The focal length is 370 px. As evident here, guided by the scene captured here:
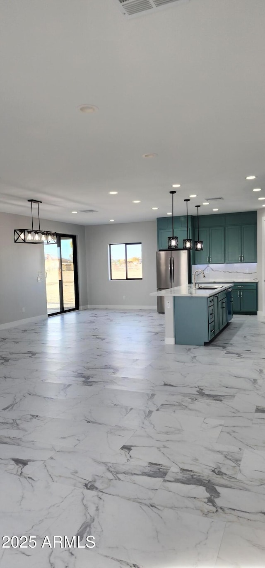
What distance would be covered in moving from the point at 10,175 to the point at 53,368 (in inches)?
104

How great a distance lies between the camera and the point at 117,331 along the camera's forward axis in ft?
25.0

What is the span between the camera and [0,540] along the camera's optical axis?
1.86 m

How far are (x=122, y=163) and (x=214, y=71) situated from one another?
219cm

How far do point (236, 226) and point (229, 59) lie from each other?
750 cm

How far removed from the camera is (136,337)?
6.89 m

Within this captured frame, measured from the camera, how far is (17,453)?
2.74 metres

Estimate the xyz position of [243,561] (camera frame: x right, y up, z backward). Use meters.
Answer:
(0.51, -1.27, -1.68)

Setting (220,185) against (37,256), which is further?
(37,256)

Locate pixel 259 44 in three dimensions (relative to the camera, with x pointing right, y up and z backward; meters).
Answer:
(0.73, 1.38, -2.12)

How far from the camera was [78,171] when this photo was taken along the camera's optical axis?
475cm

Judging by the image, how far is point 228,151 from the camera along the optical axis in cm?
411

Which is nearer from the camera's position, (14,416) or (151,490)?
(151,490)

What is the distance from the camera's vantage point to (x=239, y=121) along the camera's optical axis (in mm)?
3240

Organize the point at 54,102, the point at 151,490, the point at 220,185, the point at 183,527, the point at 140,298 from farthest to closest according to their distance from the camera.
1. the point at 140,298
2. the point at 220,185
3. the point at 54,102
4. the point at 151,490
5. the point at 183,527

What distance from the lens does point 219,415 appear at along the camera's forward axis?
3314 millimetres

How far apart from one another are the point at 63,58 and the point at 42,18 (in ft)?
1.22

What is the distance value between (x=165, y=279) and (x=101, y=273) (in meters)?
2.39

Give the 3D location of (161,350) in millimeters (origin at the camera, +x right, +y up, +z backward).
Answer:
(454, -1048, -5805)

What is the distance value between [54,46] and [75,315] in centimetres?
847

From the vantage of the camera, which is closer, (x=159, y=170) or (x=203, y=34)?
(x=203, y=34)

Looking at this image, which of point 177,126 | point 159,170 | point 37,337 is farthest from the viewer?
point 37,337

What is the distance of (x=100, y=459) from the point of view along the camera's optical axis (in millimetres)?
2605
